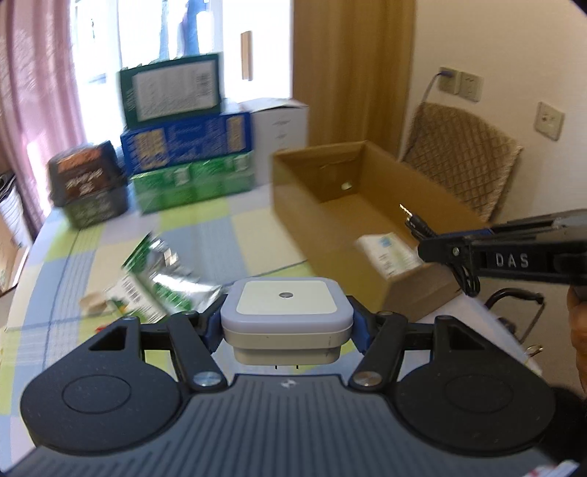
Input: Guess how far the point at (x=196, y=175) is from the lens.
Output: 21.2 inches, roughly.
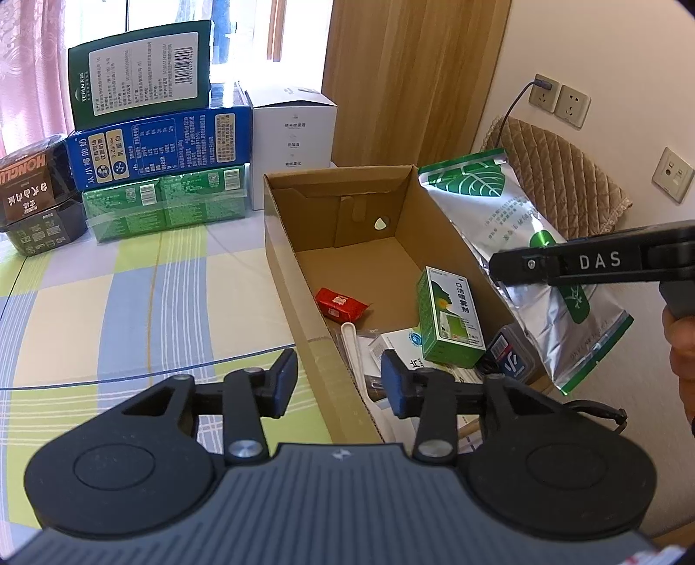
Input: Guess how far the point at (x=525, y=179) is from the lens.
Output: 26.2 inches, roughly.
